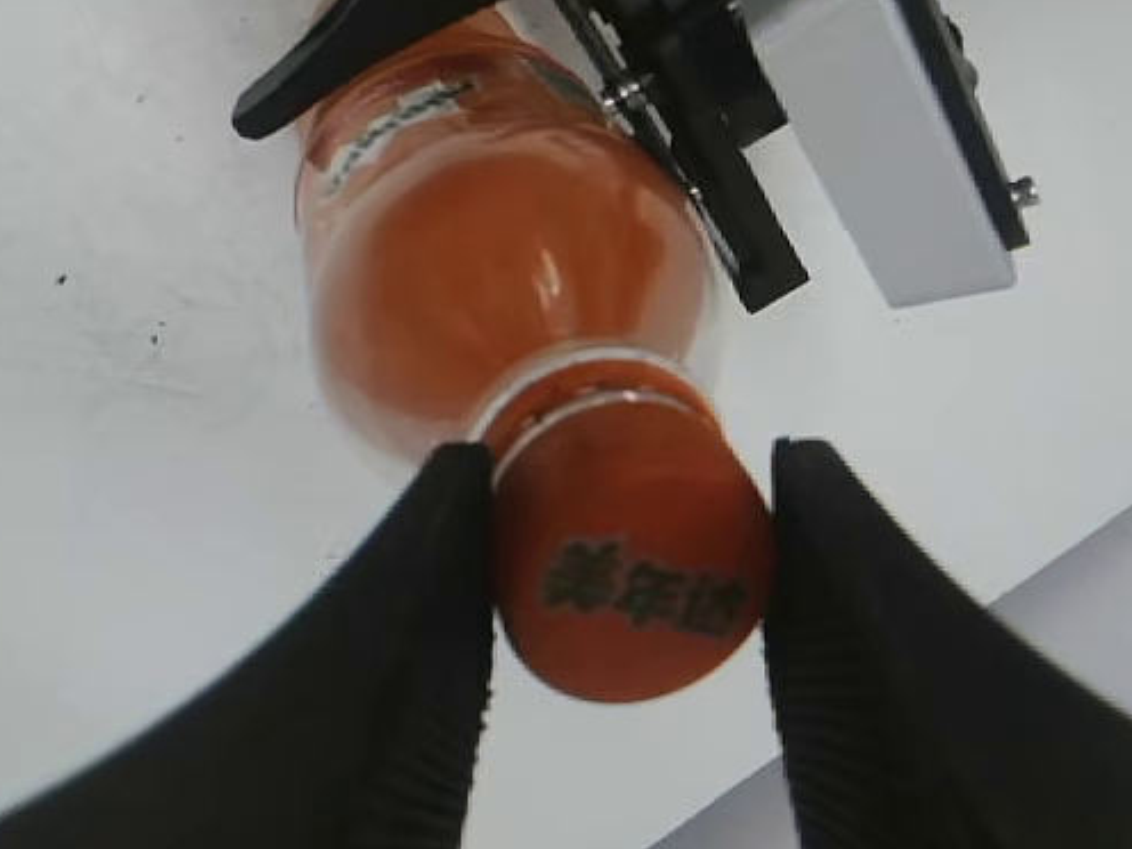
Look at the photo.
- the orange cap measured width (cm): 2.7
- sensor-to-orange cap distance (cm): 10.7
